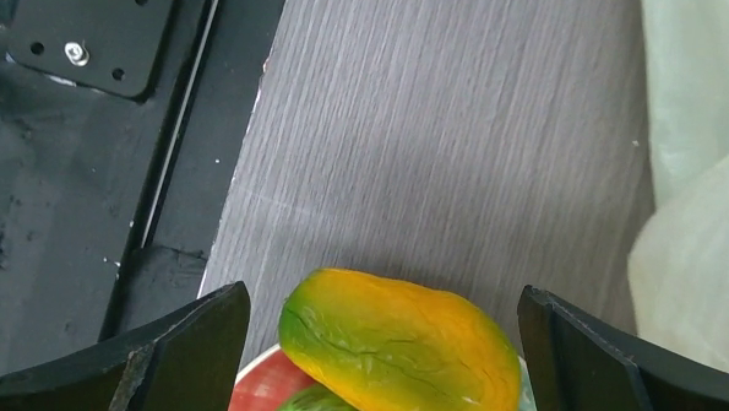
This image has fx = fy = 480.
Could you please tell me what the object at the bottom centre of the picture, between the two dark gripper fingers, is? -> A yellow and green fruit
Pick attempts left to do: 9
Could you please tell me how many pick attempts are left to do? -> There are 9 pick attempts left to do.
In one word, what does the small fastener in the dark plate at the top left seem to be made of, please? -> Metal
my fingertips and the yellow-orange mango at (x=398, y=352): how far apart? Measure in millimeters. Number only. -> 40
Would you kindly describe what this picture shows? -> A gripper with two dark fingers is above a wrinkled yellow, orange and green fruit on a grey streaked surface, with a black structure on the left and pale green material on the right.
